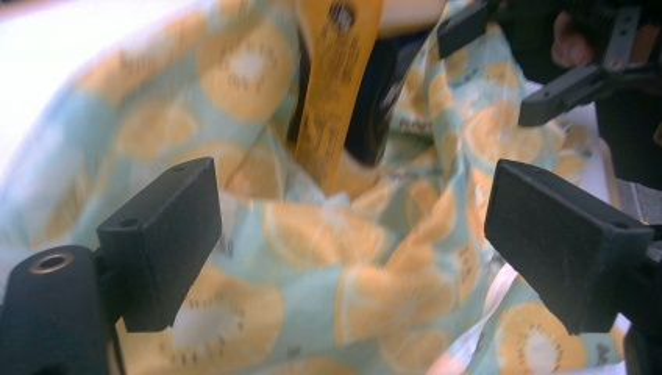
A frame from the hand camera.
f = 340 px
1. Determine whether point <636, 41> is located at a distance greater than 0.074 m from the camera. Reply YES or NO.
YES
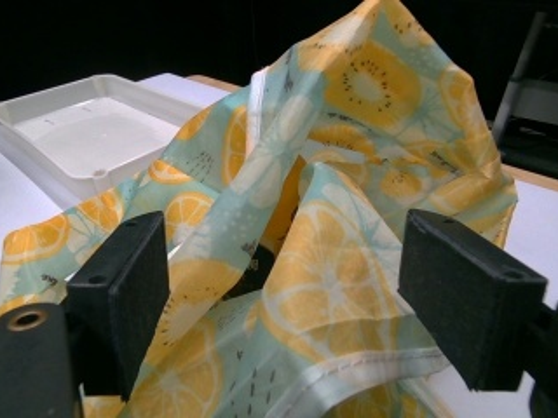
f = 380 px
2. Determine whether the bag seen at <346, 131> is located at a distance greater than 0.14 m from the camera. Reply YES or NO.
YES
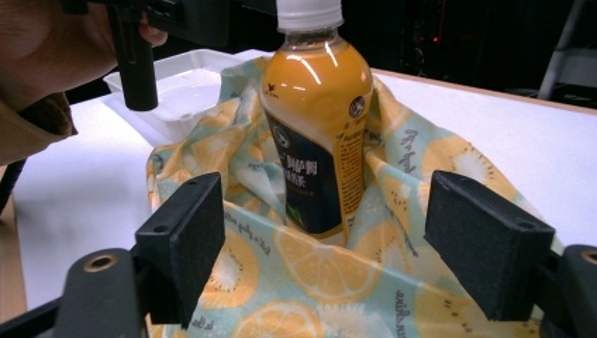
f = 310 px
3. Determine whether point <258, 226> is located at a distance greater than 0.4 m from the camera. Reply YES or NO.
NO
